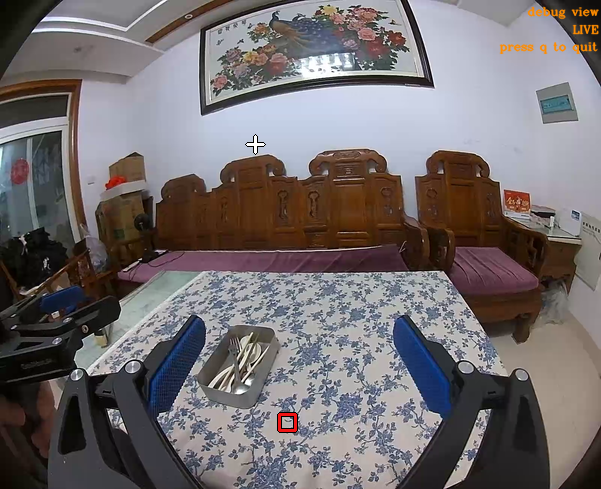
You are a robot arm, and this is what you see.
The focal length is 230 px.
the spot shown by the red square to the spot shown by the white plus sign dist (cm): 169.4
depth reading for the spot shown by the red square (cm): 34.0
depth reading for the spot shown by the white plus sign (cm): 157.2
